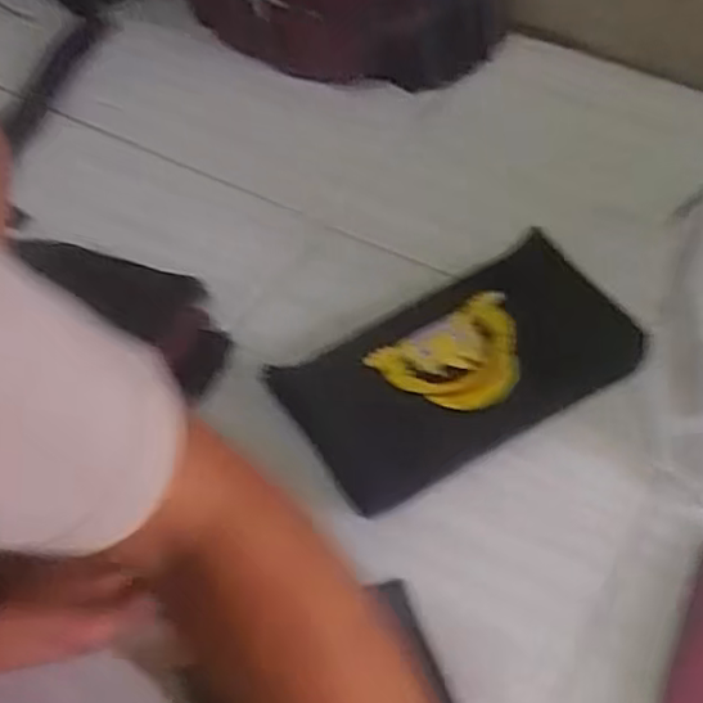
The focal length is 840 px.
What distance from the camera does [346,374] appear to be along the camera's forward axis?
748 millimetres

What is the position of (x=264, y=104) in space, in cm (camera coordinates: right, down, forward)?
(-9.5, -28.5, 105.7)

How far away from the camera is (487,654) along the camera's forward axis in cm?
58.5

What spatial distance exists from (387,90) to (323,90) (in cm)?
7.8

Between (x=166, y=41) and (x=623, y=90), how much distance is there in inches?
22.75

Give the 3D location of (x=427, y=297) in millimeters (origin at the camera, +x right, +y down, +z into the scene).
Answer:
(74, -49, 796)

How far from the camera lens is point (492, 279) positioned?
0.798m

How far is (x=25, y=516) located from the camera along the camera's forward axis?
280 mm

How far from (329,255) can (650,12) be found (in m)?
0.520

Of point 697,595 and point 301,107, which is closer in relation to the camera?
point 697,595

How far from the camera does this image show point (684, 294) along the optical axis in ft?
2.497

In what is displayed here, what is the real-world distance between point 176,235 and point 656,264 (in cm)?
47.8

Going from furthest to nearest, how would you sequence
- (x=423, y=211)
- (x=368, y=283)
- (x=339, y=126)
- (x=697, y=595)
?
(x=339, y=126) > (x=423, y=211) > (x=368, y=283) > (x=697, y=595)

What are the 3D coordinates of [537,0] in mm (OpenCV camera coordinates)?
(234, -425, 1061)

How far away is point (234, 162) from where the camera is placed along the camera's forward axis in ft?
3.242

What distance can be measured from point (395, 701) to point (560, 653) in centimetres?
31.6

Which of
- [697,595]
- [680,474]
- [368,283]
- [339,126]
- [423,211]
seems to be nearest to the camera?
[697,595]

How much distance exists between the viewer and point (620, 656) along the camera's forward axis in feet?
1.881

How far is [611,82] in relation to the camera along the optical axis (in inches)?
40.22

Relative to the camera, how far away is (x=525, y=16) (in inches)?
42.38

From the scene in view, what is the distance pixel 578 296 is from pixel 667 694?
1.199 ft

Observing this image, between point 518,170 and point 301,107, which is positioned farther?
point 301,107
